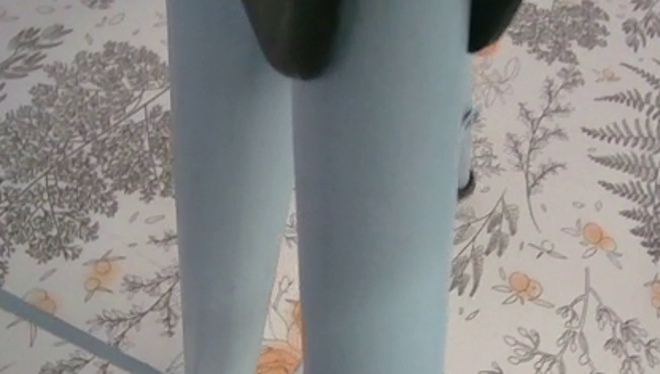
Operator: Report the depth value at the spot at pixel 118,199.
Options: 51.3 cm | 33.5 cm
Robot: 33.5 cm
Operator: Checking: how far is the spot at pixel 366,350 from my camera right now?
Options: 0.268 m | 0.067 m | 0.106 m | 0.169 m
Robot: 0.067 m
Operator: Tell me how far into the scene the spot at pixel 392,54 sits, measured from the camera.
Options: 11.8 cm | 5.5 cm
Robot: 5.5 cm
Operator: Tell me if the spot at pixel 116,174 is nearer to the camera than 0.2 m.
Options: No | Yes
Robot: No
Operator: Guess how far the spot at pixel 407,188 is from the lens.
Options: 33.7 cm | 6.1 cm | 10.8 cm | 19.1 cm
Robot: 6.1 cm
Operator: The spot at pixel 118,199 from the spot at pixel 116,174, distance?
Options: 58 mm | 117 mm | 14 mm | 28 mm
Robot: 14 mm
